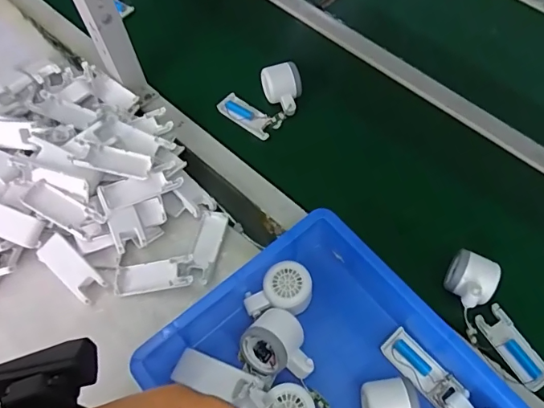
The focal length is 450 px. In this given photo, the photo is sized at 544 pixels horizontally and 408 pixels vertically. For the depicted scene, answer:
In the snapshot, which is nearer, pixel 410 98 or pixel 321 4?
pixel 410 98

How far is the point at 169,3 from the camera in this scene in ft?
3.12

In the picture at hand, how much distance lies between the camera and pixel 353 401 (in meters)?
0.52

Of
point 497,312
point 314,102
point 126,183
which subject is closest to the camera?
point 497,312

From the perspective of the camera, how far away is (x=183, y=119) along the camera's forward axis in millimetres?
741

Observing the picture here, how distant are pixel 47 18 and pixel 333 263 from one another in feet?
2.40

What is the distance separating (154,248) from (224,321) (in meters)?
0.15

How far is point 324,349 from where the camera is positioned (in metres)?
0.56

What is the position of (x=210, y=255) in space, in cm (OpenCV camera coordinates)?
(-8.2, 6.9, 61.3)

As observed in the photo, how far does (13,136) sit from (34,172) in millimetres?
69

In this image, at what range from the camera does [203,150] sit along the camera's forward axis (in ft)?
2.39

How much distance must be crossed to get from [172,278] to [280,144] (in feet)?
0.97

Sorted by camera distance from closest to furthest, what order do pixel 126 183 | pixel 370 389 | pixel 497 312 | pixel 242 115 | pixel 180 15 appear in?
pixel 370 389 < pixel 497 312 < pixel 126 183 < pixel 242 115 < pixel 180 15

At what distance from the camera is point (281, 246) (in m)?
0.54

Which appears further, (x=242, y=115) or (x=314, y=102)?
(x=314, y=102)

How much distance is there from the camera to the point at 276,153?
0.75 m

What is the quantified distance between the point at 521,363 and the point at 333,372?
231mm

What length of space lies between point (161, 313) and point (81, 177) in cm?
20.5

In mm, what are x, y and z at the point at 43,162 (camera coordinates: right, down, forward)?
(-293, -53, 609)

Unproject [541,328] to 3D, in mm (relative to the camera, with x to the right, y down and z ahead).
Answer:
(455, 209, 733)

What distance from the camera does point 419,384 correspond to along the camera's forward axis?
0.52m

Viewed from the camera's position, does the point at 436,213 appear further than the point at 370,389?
Yes

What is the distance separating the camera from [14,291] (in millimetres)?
596
